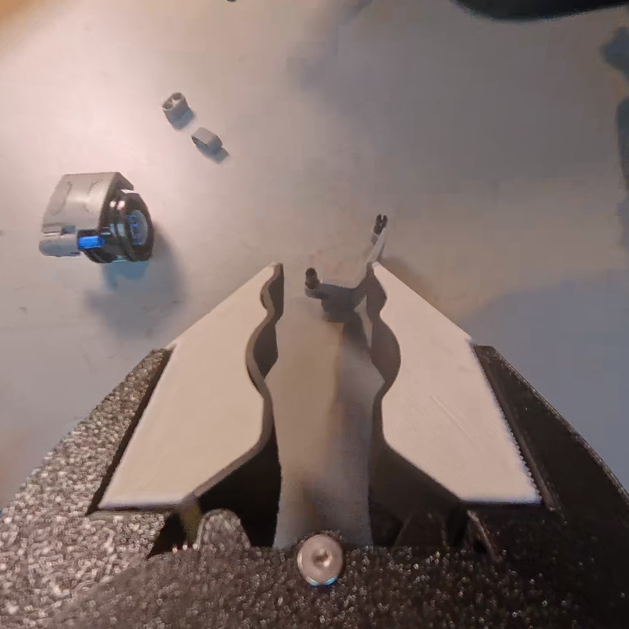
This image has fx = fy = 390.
Input: Find which of the spot at 498,611 and the spot at 606,280 lies farther from the camera.
[A] the spot at 606,280 [B] the spot at 498,611
Output: [A] the spot at 606,280
Input: Compute the depth of the spot at 444,453 in camera coordinates.
[A] 16 centimeters [B] 7 centimeters [C] 11 centimeters
Output: [B] 7 centimeters
Input: does the grey tabletop located at 498,145 sit further than 9 centimeters away from the lens
[A] Yes [B] No
Output: [A] Yes
Input: Nearer to camera: the spot at 626,2, or the spot at 418,390?
[A] the spot at 626,2 [B] the spot at 418,390
Output: [B] the spot at 418,390
Input: Guess how far the spot at 201,208 is from the lens.
[A] 10 centimeters [B] 41 centimeters [C] 20 centimeters
Output: [C] 20 centimeters
Input: Depth to the spot at 36,115, please.
[A] 7 centimeters [B] 4 centimeters [C] 13 centimeters [D] 23 centimeters
Output: [D] 23 centimeters
Input: How much distance lies between the spot at 606,280 and the grey tabletop located at 498,145, point to point?
[A] 2 centimeters [B] 1 centimeter [C] 4 centimeters [D] 9 centimeters
Output: [D] 9 centimeters
